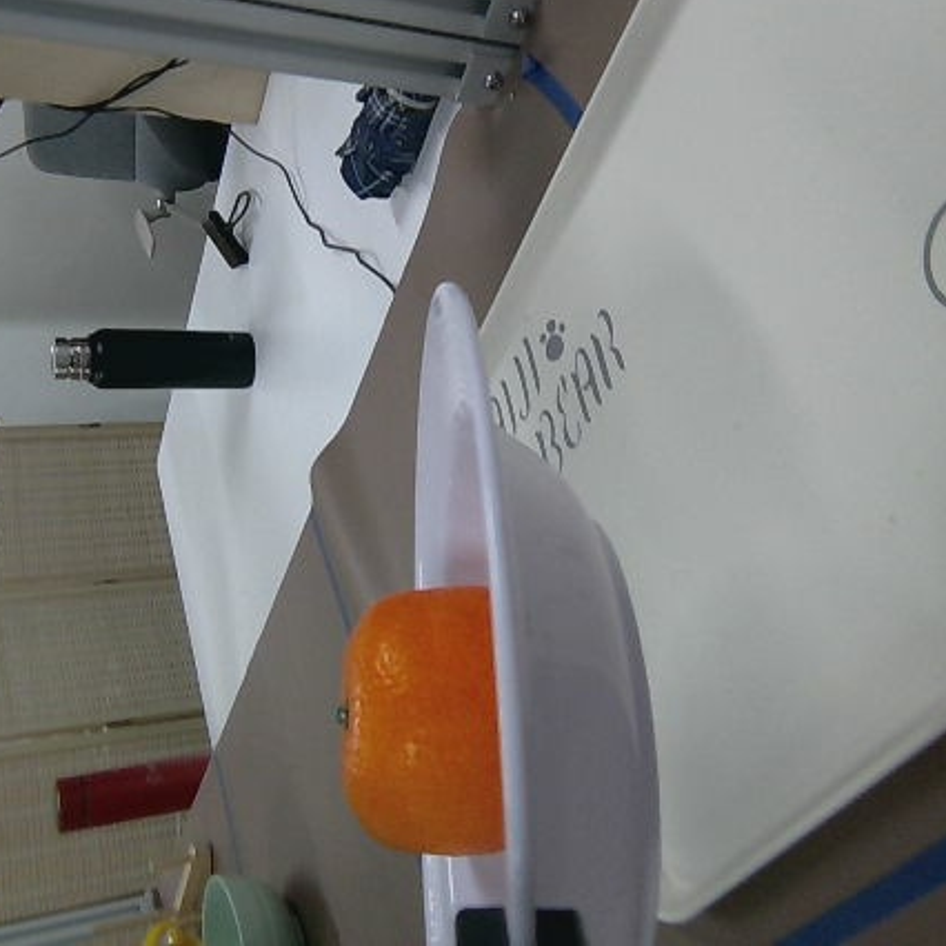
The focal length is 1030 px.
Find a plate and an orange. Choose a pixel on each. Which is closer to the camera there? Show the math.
Plate: pixel (502, 525), depth ≈ 16.5 cm
Orange: pixel (418, 718), depth ≈ 20.0 cm
Depths: 16.5 < 20.0
Answer: plate
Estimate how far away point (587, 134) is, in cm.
43.1
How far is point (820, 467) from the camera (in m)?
0.33
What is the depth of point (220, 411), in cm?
137.4
